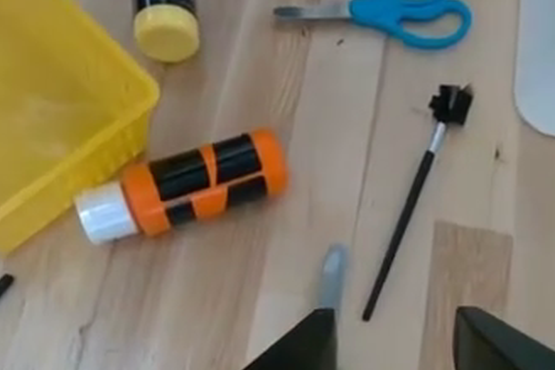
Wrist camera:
How wide must the gripper open to fit around the white cap in centimetres? About 2.2 cm across.
Give me the longest visible dimension of the orange bottle. [centimetres] It's about 9.8 cm long.
What does the orange bottle measure across in centimetres? Roughly 3.1 cm.
Tell me: the white cap or the dark-handled brush at 452,102, which is nearer the camera? The white cap is closest.
Depth estimate for the orange bottle, please. [centimetres] Roughly 25.6 cm.
